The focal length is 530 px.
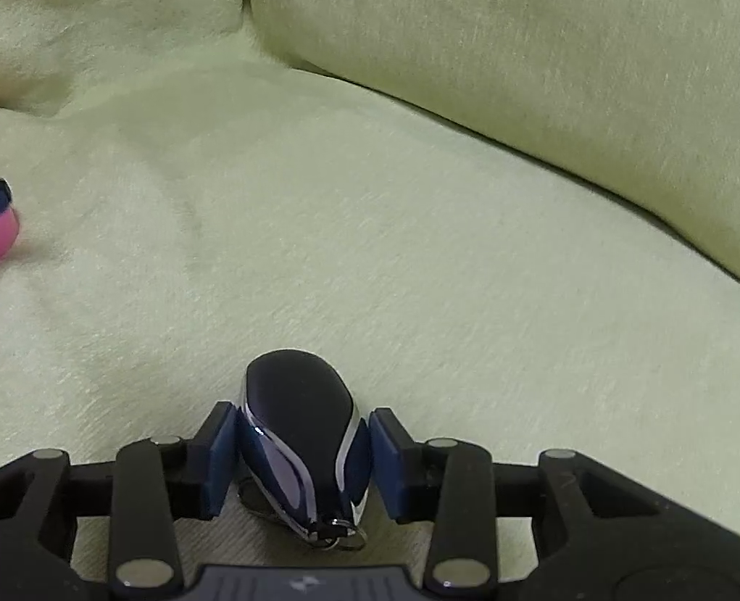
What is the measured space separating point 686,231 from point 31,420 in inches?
13.87

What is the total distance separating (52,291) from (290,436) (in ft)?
0.43

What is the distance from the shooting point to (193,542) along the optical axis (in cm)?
12.9

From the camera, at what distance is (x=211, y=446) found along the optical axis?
0.11 meters

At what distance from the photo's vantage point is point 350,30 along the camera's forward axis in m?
0.35

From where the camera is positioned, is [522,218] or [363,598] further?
[522,218]

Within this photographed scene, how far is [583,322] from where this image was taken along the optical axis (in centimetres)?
22.8

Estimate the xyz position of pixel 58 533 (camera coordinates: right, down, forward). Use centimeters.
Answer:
(-4.8, 3.8, 6.9)

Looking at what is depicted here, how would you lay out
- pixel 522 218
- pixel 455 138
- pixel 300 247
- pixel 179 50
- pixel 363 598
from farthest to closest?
pixel 179 50, pixel 455 138, pixel 522 218, pixel 300 247, pixel 363 598

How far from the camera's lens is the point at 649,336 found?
0.751 ft

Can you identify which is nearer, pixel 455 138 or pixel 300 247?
pixel 300 247

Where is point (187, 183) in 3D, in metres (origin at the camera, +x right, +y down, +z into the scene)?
(-0.092, -0.059, 0.257)

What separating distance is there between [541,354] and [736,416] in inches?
4.09

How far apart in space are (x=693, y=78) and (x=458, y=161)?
0.505ft

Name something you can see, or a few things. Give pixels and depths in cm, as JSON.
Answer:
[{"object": "yellow-green towel-covered sofa seat", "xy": [387, 228], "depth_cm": 25.5}, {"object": "back cushion", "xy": [567, 4], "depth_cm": 25.5}]

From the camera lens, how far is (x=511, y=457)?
0.17 meters

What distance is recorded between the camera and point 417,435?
6.84 inches

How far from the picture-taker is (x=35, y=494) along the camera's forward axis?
0.07 metres
